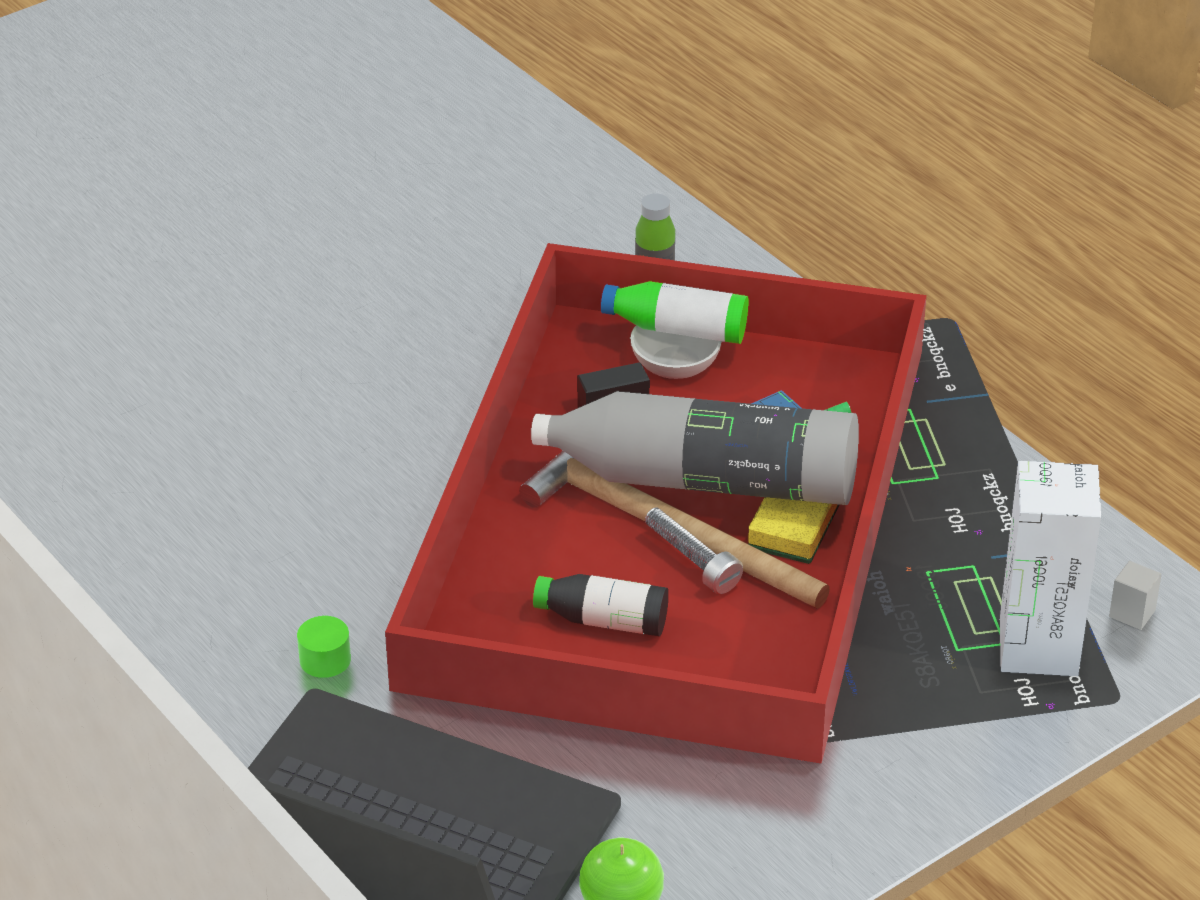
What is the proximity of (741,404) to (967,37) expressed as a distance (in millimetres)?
2563

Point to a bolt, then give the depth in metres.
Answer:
(712, 564), 2.723 metres

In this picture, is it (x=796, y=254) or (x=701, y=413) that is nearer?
(x=701, y=413)

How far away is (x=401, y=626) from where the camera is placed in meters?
2.613

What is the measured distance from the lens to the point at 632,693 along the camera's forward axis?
8.478 feet

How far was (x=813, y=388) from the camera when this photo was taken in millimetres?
2980

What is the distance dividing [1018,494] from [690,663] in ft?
1.126

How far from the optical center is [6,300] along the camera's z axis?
3103 millimetres

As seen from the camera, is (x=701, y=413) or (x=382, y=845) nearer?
(x=382, y=845)

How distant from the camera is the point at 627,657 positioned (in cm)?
268.4

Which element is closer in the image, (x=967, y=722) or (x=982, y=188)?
(x=967, y=722)

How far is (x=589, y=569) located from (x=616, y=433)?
13.2 centimetres

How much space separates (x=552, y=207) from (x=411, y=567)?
0.599 m

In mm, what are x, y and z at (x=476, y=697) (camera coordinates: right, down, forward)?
(-112, 224, 2635)

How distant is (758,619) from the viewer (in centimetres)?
272.1

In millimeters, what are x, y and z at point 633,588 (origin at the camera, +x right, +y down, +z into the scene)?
(31, 128, 2687)

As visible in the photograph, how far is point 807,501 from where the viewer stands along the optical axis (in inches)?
110.44

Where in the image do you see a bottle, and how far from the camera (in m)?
[604,602], 2.683 m

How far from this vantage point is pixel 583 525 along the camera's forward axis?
282.2 centimetres
